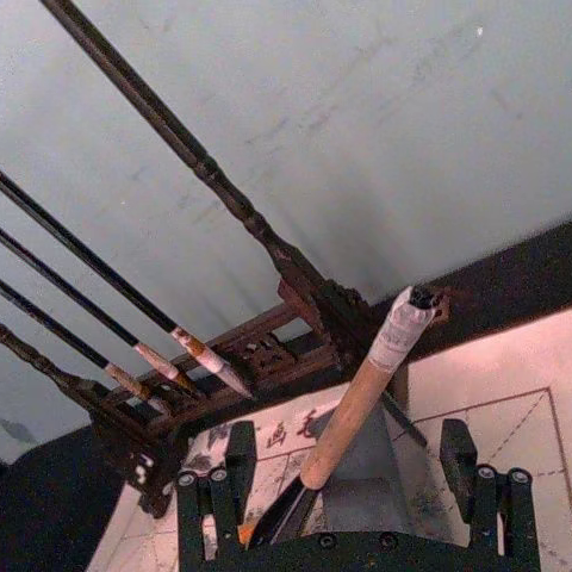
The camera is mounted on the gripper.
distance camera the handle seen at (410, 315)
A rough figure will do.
0.17 m.

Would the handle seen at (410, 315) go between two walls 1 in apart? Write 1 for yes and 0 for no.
1

